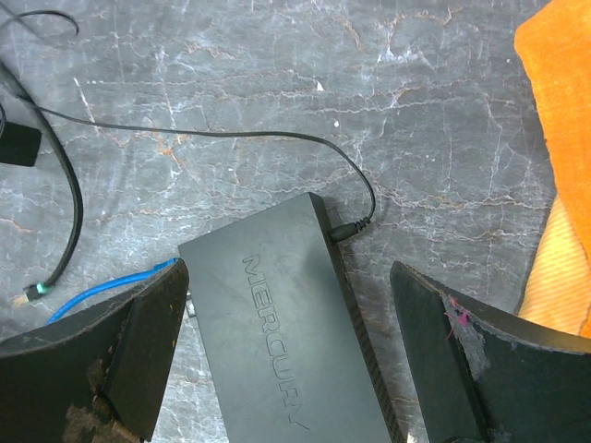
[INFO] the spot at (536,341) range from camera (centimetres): 7
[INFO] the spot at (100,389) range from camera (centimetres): 8
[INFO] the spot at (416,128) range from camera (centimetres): 22
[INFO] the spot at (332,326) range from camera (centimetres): 20
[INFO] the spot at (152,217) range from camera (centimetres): 28
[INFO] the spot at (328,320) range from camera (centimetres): 20
